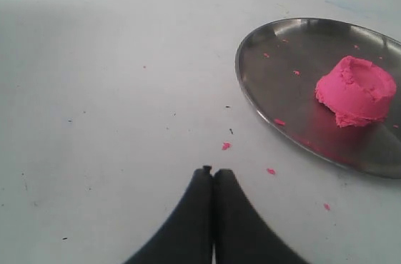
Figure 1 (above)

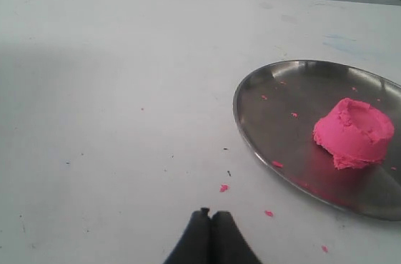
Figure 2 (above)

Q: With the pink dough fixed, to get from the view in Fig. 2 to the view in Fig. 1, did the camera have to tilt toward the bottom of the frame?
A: yes
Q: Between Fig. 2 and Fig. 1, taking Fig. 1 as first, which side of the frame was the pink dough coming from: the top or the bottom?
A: the top
